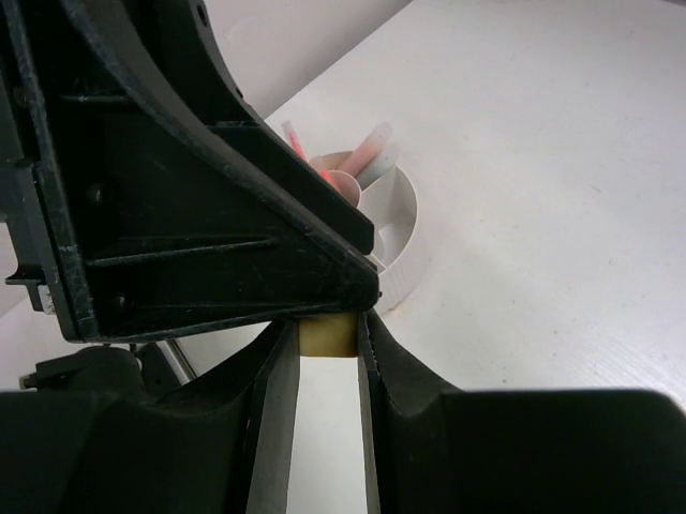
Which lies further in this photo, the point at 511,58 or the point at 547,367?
the point at 511,58

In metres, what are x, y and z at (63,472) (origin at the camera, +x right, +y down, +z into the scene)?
(-0.021, 0.016, 0.031)

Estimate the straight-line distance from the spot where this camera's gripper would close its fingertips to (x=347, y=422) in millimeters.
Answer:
261

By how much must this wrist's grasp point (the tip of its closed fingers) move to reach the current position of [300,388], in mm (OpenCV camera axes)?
(-37, 103, 255)

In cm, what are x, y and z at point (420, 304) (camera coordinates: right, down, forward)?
(7.3, 4.3, 41.0)

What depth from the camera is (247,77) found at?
56.7 centimetres

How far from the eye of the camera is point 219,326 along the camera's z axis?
123 millimetres

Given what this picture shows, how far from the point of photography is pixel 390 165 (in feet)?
1.191

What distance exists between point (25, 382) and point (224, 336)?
0.181 m

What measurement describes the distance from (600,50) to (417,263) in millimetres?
360

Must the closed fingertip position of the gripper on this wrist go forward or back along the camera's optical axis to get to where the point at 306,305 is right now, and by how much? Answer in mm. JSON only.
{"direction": "back", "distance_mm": 21}

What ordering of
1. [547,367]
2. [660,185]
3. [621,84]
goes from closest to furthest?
[547,367] < [660,185] < [621,84]

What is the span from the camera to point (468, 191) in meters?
0.453

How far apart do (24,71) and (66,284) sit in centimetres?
5.0

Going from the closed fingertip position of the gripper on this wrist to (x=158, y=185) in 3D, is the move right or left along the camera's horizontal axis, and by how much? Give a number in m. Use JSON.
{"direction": "left", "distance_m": 0.044}

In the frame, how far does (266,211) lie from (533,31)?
565 mm

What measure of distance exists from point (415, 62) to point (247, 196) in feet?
1.727

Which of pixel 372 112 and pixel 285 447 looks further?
pixel 372 112

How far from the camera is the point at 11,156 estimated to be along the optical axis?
0.332ft

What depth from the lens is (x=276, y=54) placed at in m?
0.575

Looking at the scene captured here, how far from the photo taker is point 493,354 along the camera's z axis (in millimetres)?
371

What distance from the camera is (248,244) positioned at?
0.120 m

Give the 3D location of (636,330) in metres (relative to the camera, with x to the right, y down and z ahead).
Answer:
(0.243, 0.059, 0.349)

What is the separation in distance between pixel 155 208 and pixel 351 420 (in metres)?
0.312

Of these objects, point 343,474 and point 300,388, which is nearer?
point 343,474

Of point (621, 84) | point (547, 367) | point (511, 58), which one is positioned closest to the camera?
point (547, 367)

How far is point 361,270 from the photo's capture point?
126 millimetres
